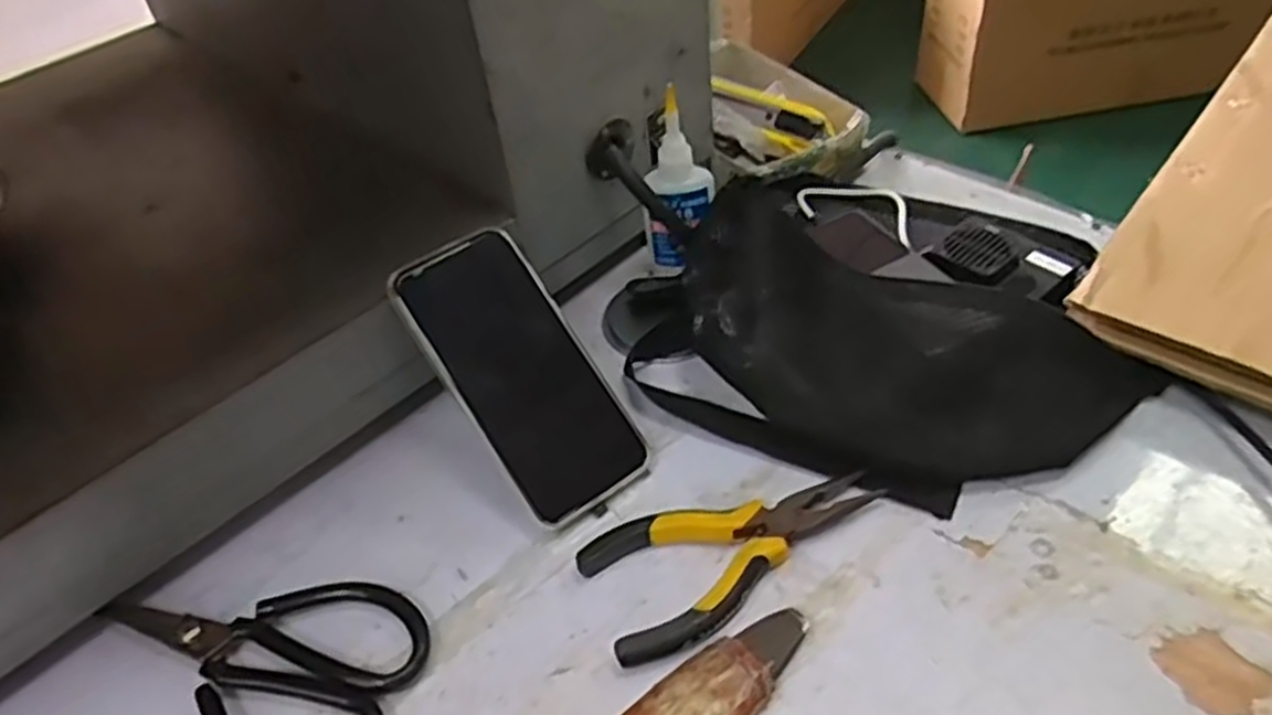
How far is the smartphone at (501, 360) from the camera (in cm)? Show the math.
Edge pixels: (434, 251), (603, 503)
Physical span across the line of sight ≈ 16.6 cm
Span in pixels = √((603 - 434)² + (503 - 251)²) = 303 px
Focal length ≈ 880 px
Distance = focal length · physical span / span in pixels = 880 · 16.6 / 303 = 48.2 cm
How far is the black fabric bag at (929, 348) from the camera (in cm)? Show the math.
Edge pixels: (649, 291), (1068, 465)
Physical span across the line of sight ≈ 25.4 cm
Span in pixels = √((1068 - 649)² + (465 - 291)²) = 454 px
Distance = focal length · physical span / span in pixels = 880 · 25.4 / 454 = 49.2 cm
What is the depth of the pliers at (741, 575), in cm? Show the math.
Edge pixels: (577, 569), (884, 491)
Physical span across the line of sight ≈ 15.7 cm
Span in pixels = √((884 - 577)² + (569 - 491)²) = 317 px
Distance = focal length · physical span / span in pixels = 880 · 15.7 / 317 = 43.6 cm
